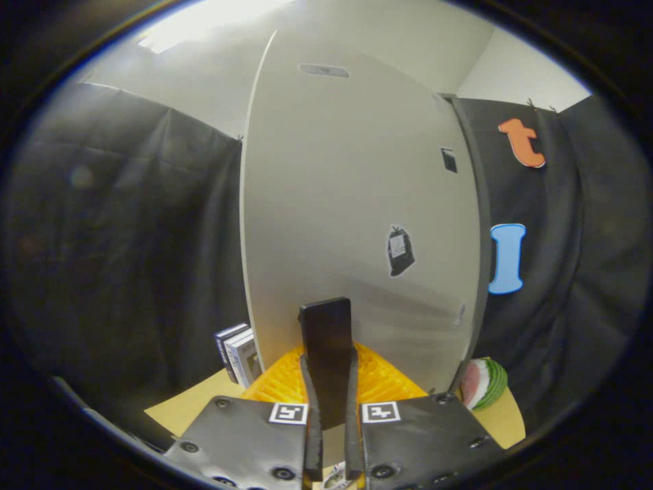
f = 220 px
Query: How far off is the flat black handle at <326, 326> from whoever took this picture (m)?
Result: Maybe 0.121 metres.
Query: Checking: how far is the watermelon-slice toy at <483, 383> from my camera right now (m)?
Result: It's 0.291 metres away.
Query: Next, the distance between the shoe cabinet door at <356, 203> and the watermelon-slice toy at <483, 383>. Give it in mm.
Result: Estimated: 503 millimetres.
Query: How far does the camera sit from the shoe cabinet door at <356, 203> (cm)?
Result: Approximately 15.3 centimetres.
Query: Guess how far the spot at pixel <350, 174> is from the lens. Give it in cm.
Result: Roughly 15.1 centimetres from the viewpoint.
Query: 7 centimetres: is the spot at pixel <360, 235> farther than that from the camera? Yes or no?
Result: Yes
